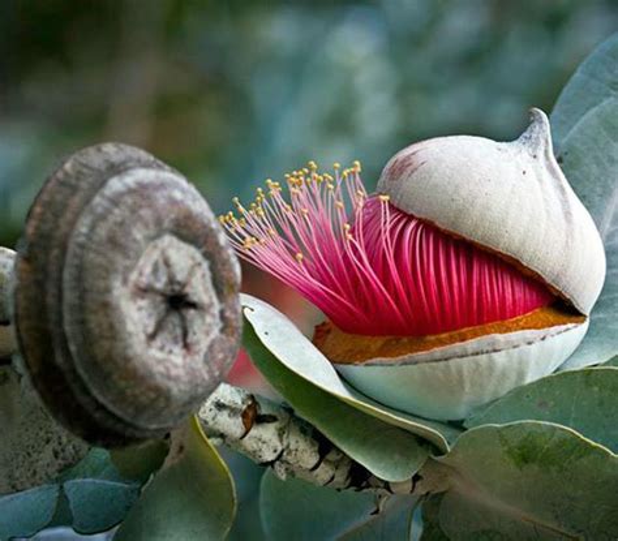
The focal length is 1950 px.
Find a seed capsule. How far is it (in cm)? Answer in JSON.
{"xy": [124, 295], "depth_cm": 42.0}
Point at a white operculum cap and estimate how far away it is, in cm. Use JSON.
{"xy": [503, 205], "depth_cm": 50.0}
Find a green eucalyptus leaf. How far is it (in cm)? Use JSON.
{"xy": [325, 373], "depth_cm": 49.4}
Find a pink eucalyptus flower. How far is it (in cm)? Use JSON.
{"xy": [374, 258], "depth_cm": 52.5}
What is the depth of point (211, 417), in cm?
48.2
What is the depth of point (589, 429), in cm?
50.7
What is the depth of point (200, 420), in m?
0.48
